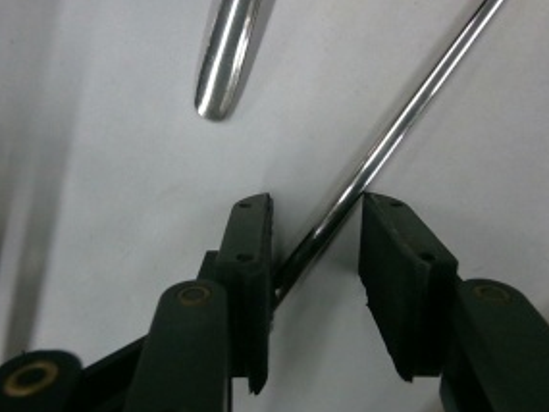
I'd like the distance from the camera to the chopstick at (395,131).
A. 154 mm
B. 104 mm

B. 104 mm

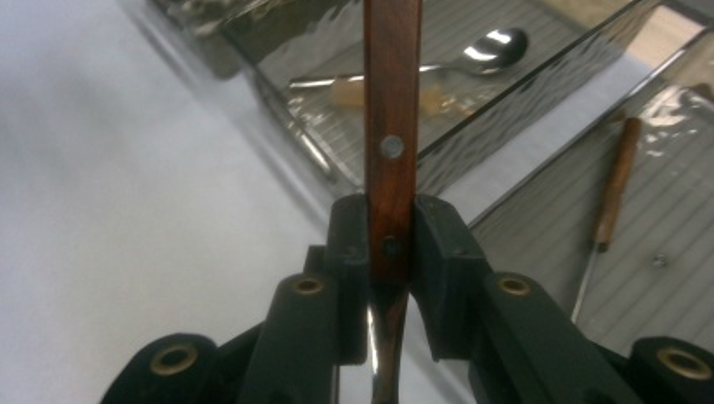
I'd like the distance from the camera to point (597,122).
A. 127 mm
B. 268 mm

B. 268 mm

